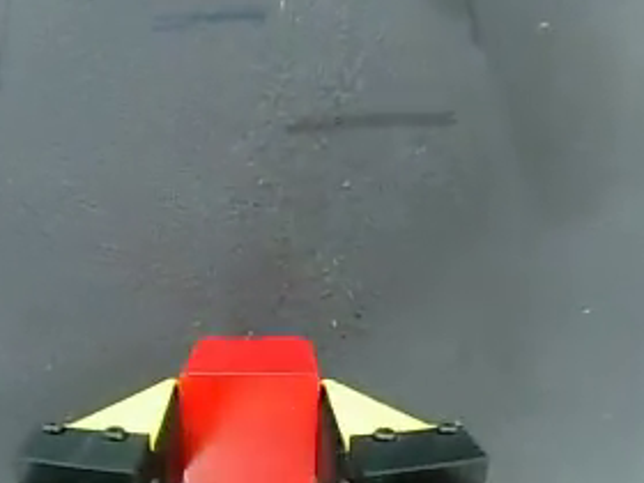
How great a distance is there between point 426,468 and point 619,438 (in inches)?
5.53

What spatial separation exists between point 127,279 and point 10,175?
5.3cm

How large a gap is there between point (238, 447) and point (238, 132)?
3.45 inches

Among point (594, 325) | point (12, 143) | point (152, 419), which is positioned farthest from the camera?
point (594, 325)

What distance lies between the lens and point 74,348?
138mm

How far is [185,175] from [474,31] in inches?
4.11

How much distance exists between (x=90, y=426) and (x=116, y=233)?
2.89 inches

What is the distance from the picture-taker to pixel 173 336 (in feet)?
0.461

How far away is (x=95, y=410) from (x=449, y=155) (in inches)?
5.48

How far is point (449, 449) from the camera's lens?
3.05 inches

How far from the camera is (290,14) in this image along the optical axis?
13.8 cm

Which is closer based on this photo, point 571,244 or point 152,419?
point 152,419

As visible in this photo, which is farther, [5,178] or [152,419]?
[5,178]

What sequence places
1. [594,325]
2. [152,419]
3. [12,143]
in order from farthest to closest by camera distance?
[594,325]
[12,143]
[152,419]

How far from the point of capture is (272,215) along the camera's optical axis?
141 mm

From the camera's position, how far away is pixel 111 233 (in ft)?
0.450

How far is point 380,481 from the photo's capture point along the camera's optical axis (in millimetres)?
72

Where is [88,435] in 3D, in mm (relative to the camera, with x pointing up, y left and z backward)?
(-36, 40, -74)

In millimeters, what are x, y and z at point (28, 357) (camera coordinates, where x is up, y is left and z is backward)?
(-41, 95, -137)

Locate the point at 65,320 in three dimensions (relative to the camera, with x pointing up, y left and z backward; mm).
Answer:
(-27, 80, -137)

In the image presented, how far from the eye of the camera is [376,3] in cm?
14.0

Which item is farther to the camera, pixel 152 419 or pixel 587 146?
pixel 587 146

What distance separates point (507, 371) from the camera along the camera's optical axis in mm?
150
